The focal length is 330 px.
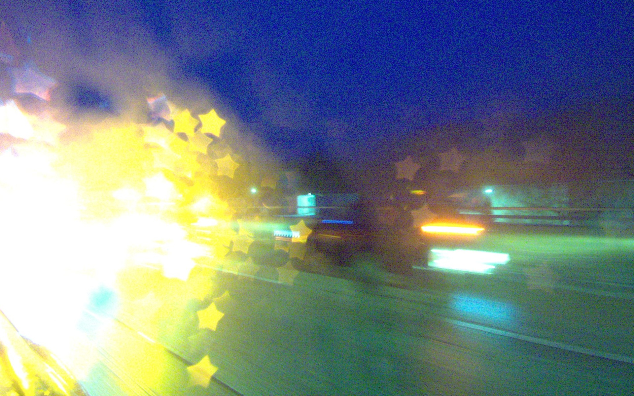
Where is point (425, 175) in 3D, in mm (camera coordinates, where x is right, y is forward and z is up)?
(13559, 39363, 2455)

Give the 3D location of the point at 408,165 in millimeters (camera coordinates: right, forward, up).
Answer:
(11708, 40144, 3707)

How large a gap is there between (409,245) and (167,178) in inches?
1113

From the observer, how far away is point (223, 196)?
250 ft

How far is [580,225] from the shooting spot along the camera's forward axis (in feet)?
18.9

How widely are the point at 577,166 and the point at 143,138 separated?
3652 centimetres

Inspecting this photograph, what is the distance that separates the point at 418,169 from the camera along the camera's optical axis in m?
38.4

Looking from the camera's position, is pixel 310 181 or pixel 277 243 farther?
pixel 310 181

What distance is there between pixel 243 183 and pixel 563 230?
7134 cm

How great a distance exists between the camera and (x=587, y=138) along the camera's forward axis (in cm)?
2872

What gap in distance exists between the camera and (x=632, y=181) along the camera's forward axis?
38395mm

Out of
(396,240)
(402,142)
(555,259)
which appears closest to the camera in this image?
(396,240)

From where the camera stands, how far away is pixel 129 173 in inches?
1053

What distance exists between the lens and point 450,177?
37.4 meters

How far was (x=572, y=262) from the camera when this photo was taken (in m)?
5.76

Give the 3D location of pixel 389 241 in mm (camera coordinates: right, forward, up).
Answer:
(1271, 5396, -704)

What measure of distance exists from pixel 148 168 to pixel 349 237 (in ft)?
87.4

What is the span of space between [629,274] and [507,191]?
152 ft

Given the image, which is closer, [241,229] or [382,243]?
[382,243]

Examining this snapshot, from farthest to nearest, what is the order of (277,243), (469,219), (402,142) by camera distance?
(402,142)
(277,243)
(469,219)

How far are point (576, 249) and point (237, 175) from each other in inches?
2913

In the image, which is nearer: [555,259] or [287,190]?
[555,259]

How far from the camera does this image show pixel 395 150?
43.7 meters
